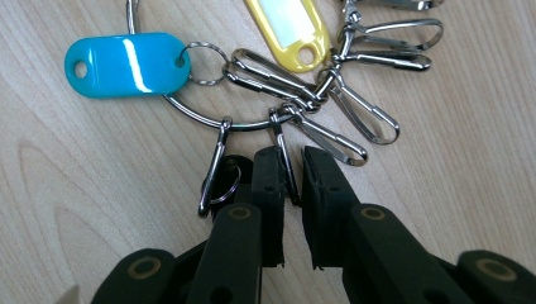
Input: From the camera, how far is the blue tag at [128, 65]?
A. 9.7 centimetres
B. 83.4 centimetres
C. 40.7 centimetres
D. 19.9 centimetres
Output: A
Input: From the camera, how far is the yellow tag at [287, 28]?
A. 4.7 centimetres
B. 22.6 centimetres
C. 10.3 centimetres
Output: C
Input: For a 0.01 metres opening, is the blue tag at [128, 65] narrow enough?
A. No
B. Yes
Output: A
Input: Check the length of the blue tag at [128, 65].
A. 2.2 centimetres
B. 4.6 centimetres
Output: B
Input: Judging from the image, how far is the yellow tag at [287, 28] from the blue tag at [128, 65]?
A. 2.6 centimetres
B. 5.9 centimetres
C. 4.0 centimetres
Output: B
